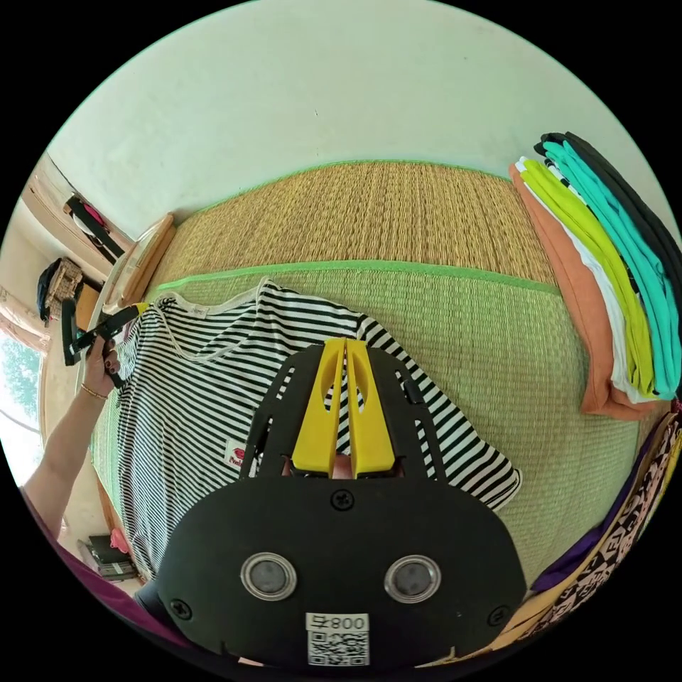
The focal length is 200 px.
1. Distance from point (478, 219) to point (435, 277), in centimetres? Roughly is fine. Digits only.
13
2. What distance is there between point (270, 360) and point (337, 303), in centimetres? Roughly is fine. Digits only.
9
3. Find the difference in distance from the camera, point (411, 180) versus point (498, 232). Report lengths in centimetres. Roughly is fine. Digits only.
6
4. Who's closer to the camera, point (337, 303) or point (277, 179)?
point (337, 303)
5. Compute the depth of point (270, 360) in camera coordinates. Report lengths in centimetres. Roughly is fine. Digits only.
21
6. What is the depth value of point (435, 277), in centimetres? Roughly is fine. Digits only.
19
7. how far apart point (411, 180) and point (498, 232)
Report lengths in centimetres. Roughly is fine. Digits only.
16
